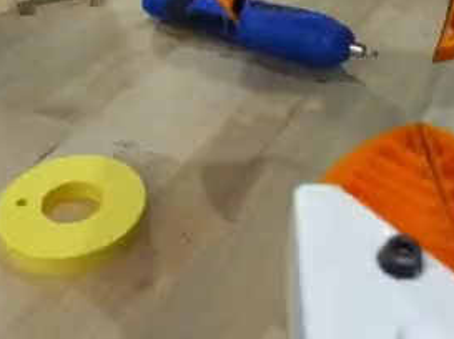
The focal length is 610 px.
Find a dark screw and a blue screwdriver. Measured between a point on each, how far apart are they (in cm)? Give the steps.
Dark screw: at (396, 266), depth: about 10.8 cm
Blue screwdriver: at (296, 34), depth: about 51.3 cm
Difference across the image: about 9.4 cm
Depth difference = 51.3 - 10.8 = 40.5 cm
Total distance = sqrt(difference across the image^2 + depth difference^2) = sqrt(9.4^2 + 40.5^2) = 41.6 cm
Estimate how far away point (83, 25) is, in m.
0.581
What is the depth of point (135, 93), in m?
0.492
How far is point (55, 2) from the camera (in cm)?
61.8
